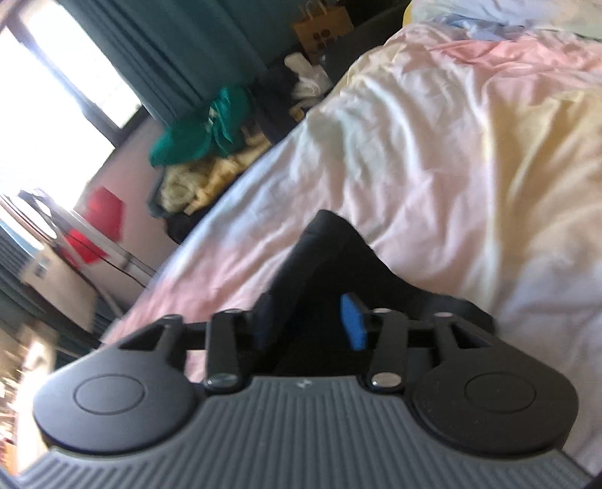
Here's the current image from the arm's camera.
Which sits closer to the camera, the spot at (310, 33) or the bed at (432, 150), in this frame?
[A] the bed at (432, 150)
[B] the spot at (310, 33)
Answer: A
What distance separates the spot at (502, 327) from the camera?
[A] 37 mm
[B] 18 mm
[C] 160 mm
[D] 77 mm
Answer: C
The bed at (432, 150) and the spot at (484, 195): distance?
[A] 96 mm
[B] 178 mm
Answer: A
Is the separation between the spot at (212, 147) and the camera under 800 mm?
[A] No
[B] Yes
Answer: A
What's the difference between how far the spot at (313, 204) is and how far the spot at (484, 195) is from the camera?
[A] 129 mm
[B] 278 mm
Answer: A
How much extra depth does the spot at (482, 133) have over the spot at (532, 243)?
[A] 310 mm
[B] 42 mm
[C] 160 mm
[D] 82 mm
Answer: D
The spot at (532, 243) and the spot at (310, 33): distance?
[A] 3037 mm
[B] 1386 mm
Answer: B
